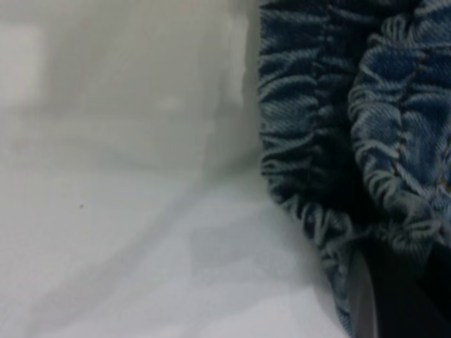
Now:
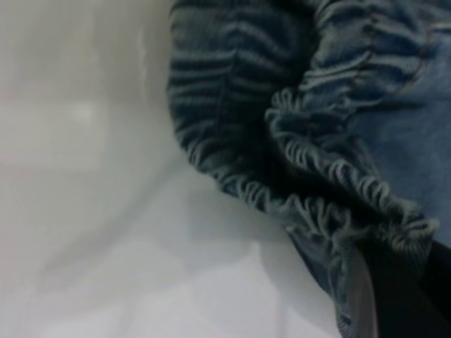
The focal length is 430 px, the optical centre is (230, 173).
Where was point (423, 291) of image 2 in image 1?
on the gripper
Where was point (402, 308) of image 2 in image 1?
on the gripper
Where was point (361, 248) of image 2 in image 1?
on the gripper
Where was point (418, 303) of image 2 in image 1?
on the gripper
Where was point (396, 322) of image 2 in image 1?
on the gripper
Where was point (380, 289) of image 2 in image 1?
on the gripper
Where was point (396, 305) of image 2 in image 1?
on the gripper
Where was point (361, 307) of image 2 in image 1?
on the gripper
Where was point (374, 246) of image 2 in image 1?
on the gripper
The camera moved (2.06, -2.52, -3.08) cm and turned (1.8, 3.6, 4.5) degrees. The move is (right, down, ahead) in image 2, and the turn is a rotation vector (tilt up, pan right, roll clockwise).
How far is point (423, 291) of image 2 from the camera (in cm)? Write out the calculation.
Same point in image 1: it moves with the camera, so can't triangulate
Depth by eye ≈ 9.9 cm
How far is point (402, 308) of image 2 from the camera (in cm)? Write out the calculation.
Same point in image 1: it moves with the camera, so can't triangulate
Depth by eye ≈ 9.1 cm
